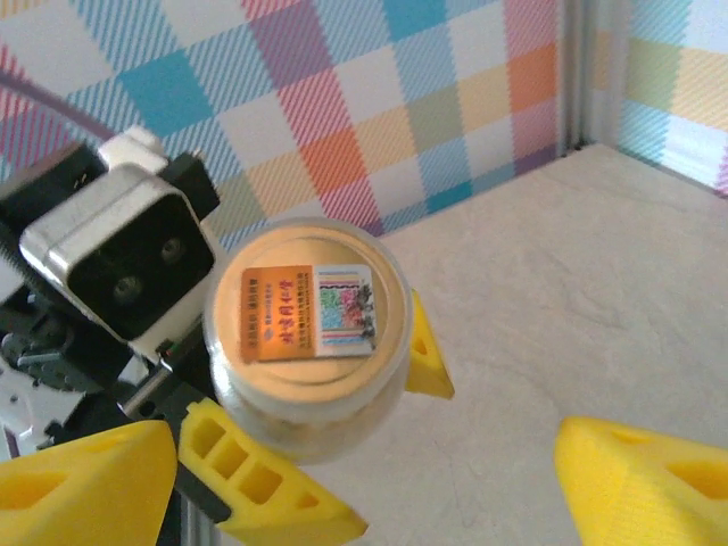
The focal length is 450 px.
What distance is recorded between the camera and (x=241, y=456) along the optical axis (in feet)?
0.446

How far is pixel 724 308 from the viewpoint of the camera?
45.5cm

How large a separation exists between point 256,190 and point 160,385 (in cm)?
54.7

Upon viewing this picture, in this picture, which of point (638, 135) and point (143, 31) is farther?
point (638, 135)

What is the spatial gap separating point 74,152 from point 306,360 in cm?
17.1

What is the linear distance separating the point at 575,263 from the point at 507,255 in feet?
0.275

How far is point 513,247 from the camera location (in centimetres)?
61.1

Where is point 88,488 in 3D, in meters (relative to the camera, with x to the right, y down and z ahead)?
(-0.040, 0.032, 0.065)

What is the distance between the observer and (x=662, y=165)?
647 mm

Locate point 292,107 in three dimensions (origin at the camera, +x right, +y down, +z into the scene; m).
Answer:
(-0.092, -0.234, 0.624)

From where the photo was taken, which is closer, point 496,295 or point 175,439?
point 175,439

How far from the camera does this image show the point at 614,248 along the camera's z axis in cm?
55.7

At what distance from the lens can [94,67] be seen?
52.8 centimetres

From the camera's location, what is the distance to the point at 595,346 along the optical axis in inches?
18.36

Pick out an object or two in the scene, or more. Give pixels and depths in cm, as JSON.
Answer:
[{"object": "orange sticker", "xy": [307, 313], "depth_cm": 8.3}]

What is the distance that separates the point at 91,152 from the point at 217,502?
0.517 feet

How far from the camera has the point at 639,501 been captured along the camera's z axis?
67 millimetres

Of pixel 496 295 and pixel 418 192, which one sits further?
pixel 418 192
